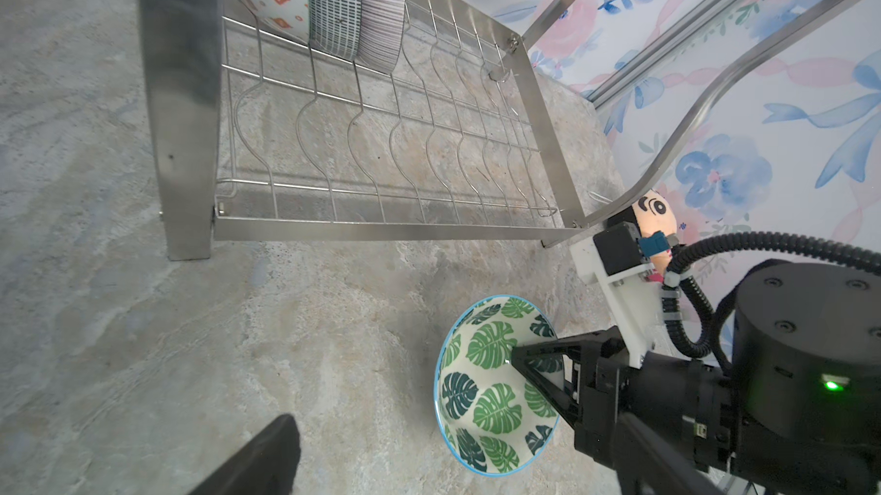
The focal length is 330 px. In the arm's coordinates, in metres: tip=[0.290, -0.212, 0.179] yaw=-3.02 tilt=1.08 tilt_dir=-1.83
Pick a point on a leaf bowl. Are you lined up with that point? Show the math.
Leaf bowl: at (497, 419)
Going straight down, the gripper lands at: (307, 434)
Offset right in the image ≈ 0.147 m
Offset up in the image ≈ 0.009 m
Image right, in the arm's axes = (cos(yaw), sin(yaw)) = (cos(-3.02), sin(-3.02)) = (-0.993, -0.121)
Image up, in the arm's axes = (-sin(yaw), cos(yaw)) = (0.121, -0.993)
Move = offset right * image right + offset up * image up = 0.147 * (-0.993, -0.121) + 0.009 * (0.121, -0.993) = (-0.145, -0.027) m
New position = tip + move = (0.290, -0.212) + (-0.145, -0.027) = (0.145, -0.239) m
Distance to move = sqrt((-0.145)^2 + (-0.027)^2) = 0.147 m
Lined up (within 0.02 m)? 0.147 >= 0.02, so no
